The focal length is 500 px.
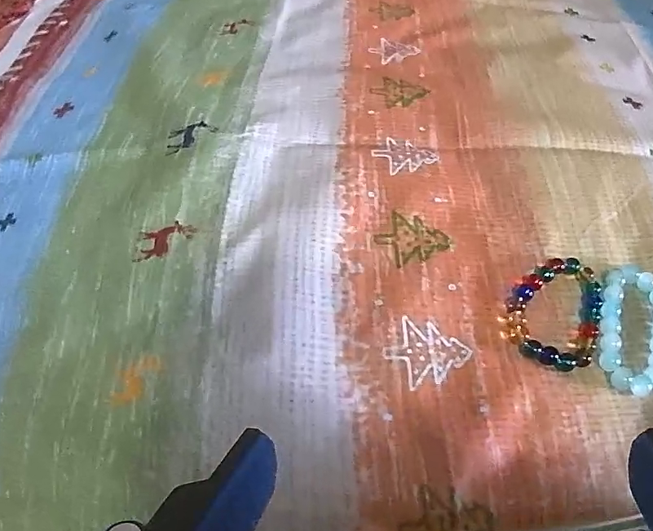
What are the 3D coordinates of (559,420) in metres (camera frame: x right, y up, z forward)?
(0.105, -0.072, 0.204)

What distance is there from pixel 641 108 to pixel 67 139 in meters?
0.451

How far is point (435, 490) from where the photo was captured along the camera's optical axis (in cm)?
19.2

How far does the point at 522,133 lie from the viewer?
12.58 inches

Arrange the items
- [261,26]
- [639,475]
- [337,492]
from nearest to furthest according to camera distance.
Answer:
1. [639,475]
2. [337,492]
3. [261,26]

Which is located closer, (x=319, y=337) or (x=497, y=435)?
(x=497, y=435)

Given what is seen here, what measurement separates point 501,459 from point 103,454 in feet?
0.596

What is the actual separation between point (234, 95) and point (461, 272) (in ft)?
0.698

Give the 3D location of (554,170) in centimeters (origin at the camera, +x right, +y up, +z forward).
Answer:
(14.5, 6.5, 29.8)

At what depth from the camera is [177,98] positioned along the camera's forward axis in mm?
352

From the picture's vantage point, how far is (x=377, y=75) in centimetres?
36.2

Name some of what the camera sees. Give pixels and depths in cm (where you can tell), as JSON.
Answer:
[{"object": "striped cloth", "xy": [199, 256], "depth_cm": 26.5}, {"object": "multicoloured bead bracelet", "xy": [553, 317]}, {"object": "pale blue bead bracelet", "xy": [637, 329]}]

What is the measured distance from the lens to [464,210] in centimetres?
28.3

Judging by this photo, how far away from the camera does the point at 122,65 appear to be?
0.388 meters

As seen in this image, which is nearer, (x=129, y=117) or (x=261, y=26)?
(x=129, y=117)

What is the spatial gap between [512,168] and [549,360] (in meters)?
0.135

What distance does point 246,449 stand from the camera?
11.2cm

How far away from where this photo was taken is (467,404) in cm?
21.3
